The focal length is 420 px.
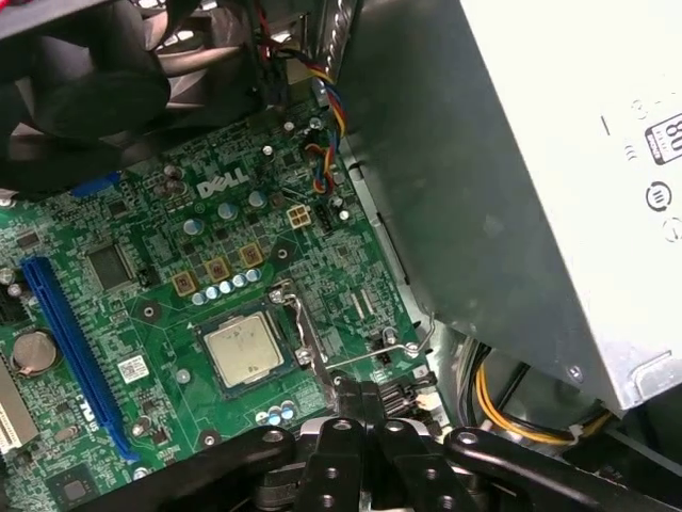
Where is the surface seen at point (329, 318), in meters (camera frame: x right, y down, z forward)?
(-0.005, 0.029, 0.229)

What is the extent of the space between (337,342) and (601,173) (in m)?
0.163

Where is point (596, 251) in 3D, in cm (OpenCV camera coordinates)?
(5.6, -0.3, 9.1)

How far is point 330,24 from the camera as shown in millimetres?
173

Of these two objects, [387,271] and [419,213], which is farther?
[387,271]

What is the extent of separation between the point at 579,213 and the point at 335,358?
0.162 m

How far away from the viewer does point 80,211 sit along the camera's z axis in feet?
0.702

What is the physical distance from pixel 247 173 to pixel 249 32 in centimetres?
11.0

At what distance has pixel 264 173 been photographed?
223mm

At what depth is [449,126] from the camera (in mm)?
116

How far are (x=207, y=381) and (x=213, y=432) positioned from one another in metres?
0.028

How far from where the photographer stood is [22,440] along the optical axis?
20.4 cm

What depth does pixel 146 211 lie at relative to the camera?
0.713 ft

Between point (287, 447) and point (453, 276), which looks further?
point (453, 276)

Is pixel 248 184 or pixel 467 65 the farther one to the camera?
pixel 248 184

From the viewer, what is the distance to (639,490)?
20.3cm

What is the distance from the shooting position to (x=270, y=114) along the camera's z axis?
221mm

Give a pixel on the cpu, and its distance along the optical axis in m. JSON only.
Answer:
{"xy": [245, 350], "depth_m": 0.217}
